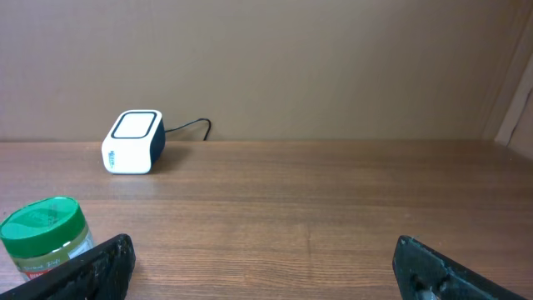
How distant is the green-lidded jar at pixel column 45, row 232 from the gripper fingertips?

260 millimetres

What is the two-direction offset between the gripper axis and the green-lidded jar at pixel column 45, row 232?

205 millimetres to the left; 104 millimetres down

